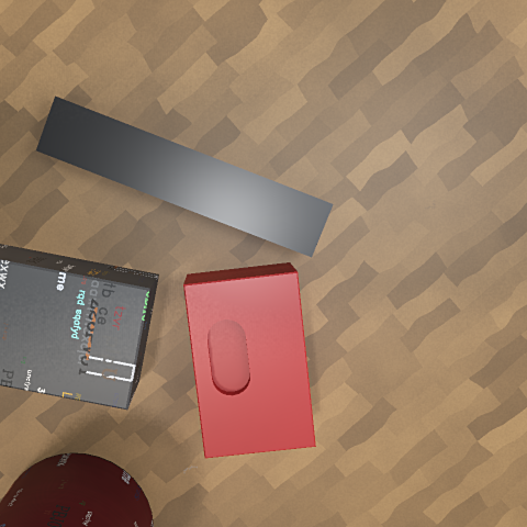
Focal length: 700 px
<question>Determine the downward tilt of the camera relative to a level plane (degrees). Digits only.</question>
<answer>82</answer>
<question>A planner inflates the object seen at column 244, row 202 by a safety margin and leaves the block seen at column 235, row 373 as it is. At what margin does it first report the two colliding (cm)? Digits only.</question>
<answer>0.6</answer>
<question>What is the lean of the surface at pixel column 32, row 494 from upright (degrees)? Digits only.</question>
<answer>0</answer>
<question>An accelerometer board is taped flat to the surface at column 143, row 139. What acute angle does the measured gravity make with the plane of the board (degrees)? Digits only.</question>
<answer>90</answer>
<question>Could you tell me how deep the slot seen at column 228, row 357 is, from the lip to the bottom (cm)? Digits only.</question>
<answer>0.5</answer>
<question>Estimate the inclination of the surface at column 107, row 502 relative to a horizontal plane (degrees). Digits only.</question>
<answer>90</answer>
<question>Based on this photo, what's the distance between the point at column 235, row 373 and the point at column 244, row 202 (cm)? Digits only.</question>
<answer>6.6</answer>
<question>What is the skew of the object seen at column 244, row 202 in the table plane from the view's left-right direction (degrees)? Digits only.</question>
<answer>22</answer>
